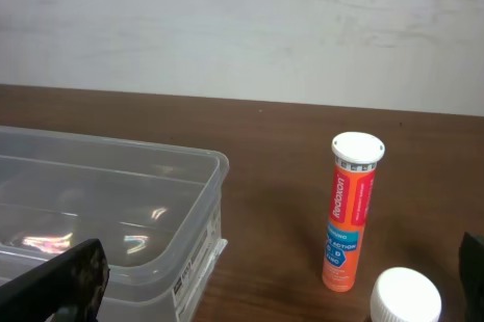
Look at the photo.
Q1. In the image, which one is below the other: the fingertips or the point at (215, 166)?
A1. the fingertips

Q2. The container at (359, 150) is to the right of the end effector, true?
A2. yes

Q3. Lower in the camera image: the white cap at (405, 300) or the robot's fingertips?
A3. the white cap at (405, 300)

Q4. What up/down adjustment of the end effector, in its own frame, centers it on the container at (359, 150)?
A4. down by 1.2 inches

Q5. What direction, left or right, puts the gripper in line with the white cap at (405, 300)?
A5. right

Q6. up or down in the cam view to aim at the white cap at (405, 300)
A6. down

